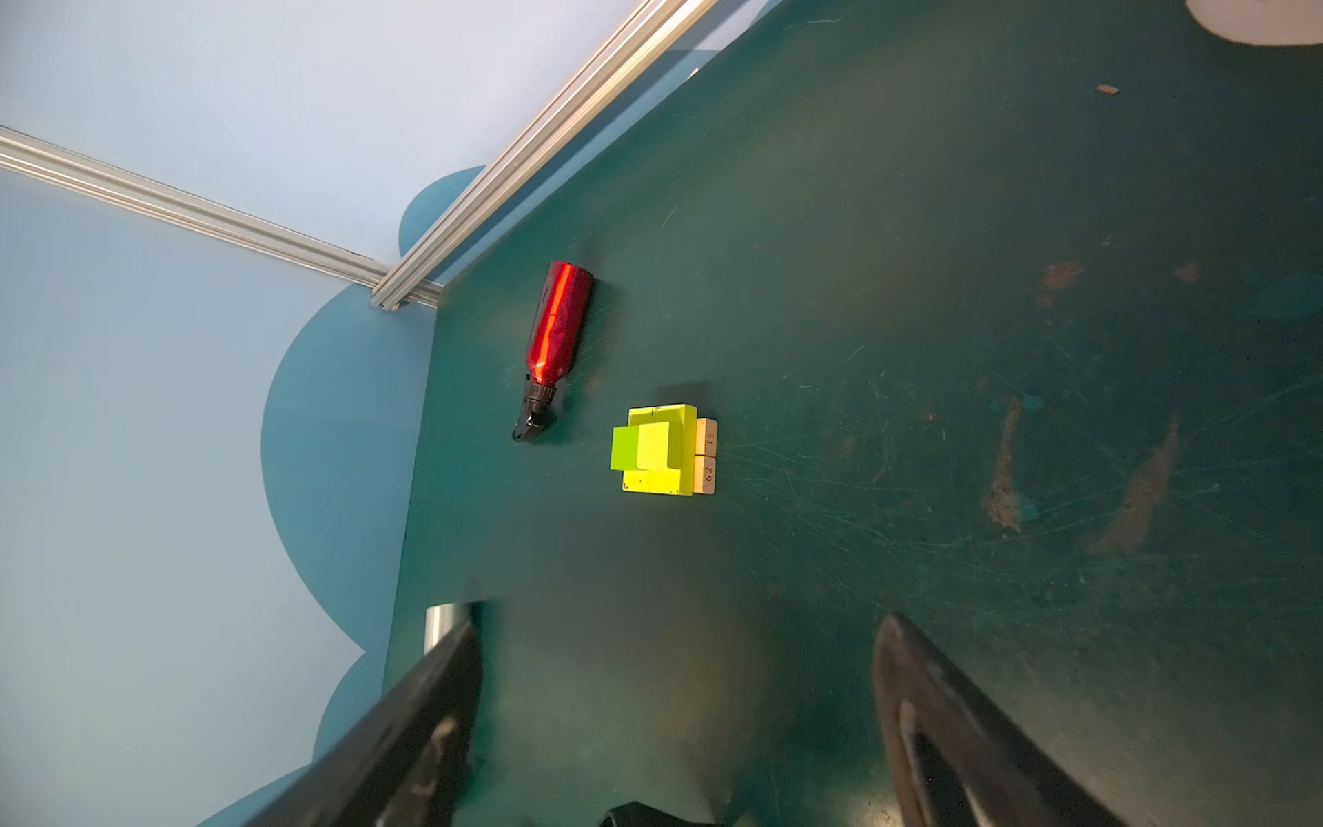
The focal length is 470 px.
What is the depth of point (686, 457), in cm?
33.0
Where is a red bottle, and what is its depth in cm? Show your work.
Pixel: (567, 285)
Endpoints: (528, 438), (572, 265)
Span in pixels = √((572 − 528)² + (438 − 265)²) = 179 px
Real span ≈ 17.1 cm
Distance from the camera = focal length × real span ÷ span in pixels = 470 × 17.1 ÷ 179 = 44.9 cm
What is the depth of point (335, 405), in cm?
73.3
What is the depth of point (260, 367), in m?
0.680
